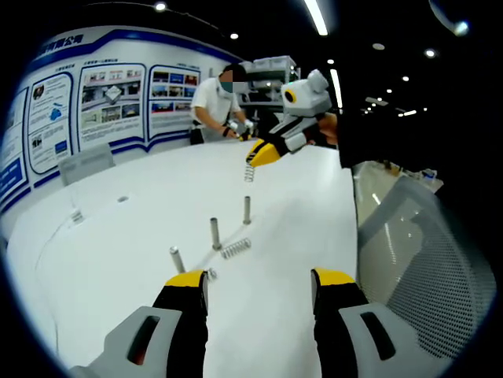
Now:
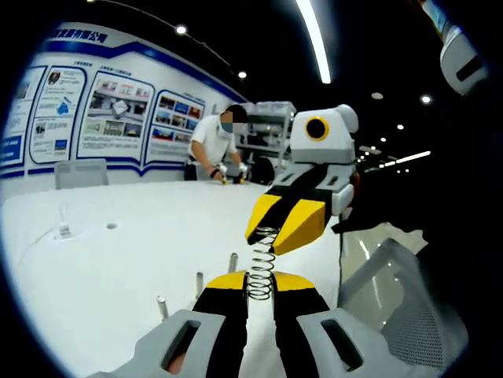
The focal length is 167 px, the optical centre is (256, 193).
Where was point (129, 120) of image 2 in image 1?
[125, 102]
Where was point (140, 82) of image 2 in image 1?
[128, 64]
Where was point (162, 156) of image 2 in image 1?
[165, 128]
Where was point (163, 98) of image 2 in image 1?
[155, 73]
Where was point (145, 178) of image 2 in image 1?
[151, 152]
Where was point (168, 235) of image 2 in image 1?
[180, 193]
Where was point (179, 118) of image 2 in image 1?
[176, 88]
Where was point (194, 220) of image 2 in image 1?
[205, 176]
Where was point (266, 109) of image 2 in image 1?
[265, 65]
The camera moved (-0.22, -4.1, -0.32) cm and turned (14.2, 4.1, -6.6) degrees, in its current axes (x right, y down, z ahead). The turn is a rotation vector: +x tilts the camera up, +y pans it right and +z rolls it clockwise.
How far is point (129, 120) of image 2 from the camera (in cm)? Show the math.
In image 1: (125, 102)
Lens distortion: too large to triangulate
Depth by eye ≈ 150.3 cm
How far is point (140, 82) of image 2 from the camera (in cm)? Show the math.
In image 1: (128, 64)
Lens distortion: too large to triangulate
Depth by eye ≈ 139.8 cm
